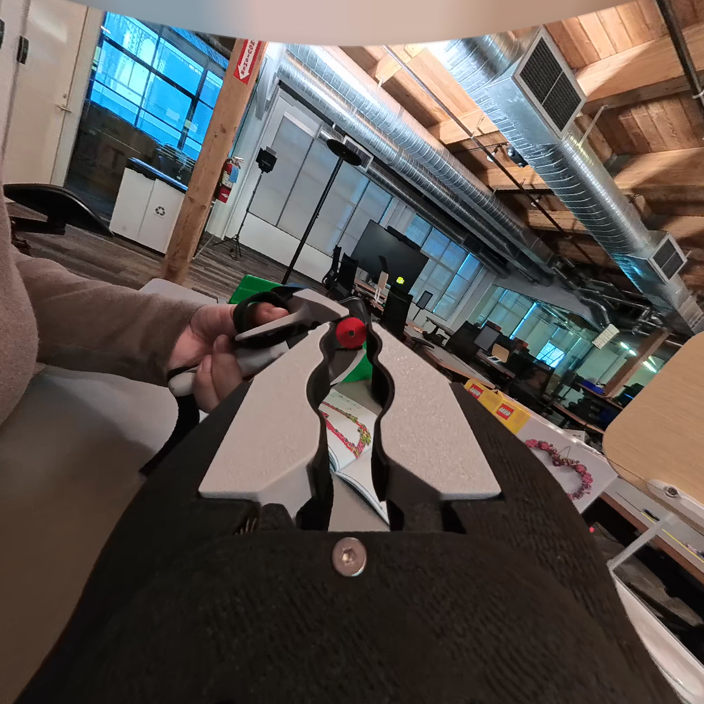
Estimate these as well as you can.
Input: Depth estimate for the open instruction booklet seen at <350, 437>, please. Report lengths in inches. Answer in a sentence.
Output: In camera coordinates, the open instruction booklet seen at <350, 437> has a depth of 15.2 in.
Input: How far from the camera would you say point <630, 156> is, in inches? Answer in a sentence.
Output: From the viewpoint of this photo, point <630, 156> is 125.6 in away.
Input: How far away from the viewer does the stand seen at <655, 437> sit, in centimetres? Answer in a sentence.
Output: In this image, the depth of the stand seen at <655, 437> is roughly 35.6 cm.
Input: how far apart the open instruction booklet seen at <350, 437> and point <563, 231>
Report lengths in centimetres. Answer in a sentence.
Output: Measured in 3D, the distance from the open instruction booklet seen at <350, 437> to point <563, 231> is 585.7 cm.
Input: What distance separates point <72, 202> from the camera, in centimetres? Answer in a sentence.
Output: From the viewpoint of this photo, point <72, 202> is 40.8 cm away.
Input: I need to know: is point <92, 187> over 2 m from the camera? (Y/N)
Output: Y
